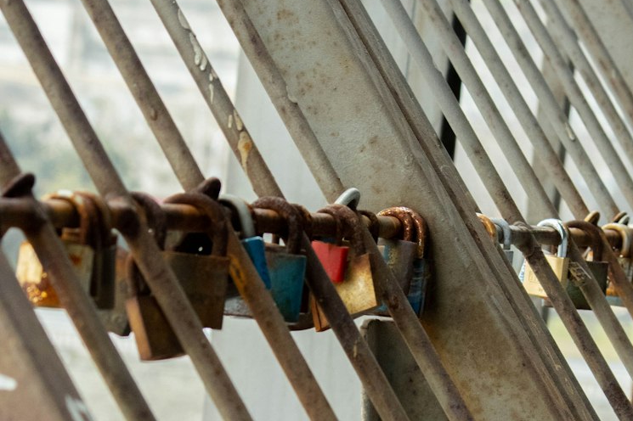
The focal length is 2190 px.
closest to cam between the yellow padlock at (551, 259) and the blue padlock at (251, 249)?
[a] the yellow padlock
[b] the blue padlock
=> b
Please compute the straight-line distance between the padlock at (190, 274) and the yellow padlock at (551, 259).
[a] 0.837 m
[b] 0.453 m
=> b
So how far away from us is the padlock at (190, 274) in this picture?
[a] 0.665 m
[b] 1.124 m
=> b
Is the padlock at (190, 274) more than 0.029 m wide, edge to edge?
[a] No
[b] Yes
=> b
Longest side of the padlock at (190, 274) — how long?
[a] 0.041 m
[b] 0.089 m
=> b
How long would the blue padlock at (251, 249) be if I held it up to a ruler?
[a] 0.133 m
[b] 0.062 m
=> b
